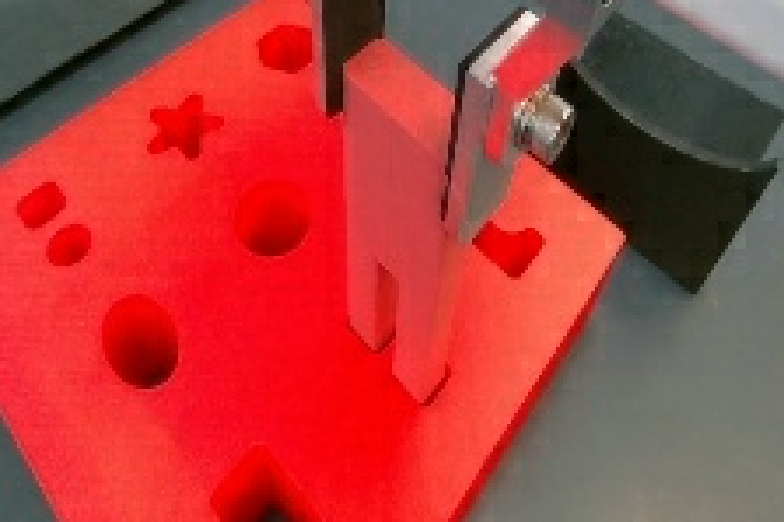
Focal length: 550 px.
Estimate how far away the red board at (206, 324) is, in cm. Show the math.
Physical size ≈ 23.1 cm
Edge pixels: (0, 172), (459, 512)
Apparent size = √((459 - 0)² + (512 - 172)²) = 571 px
Distance from the camera = focal length · physical size / apparent size = 550 · 23.1 / 571 = 22.3 cm
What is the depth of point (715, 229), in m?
0.276
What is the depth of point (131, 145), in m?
0.265
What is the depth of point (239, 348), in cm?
21.6
